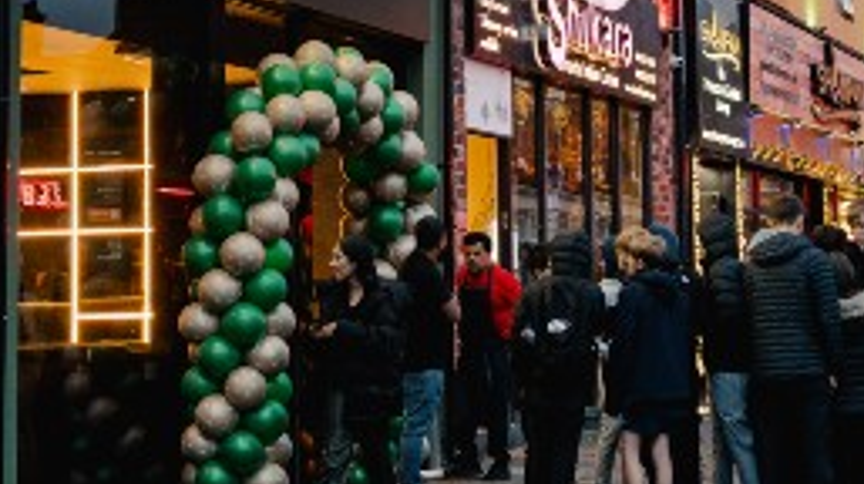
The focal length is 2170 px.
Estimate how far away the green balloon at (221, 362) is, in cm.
1170.3
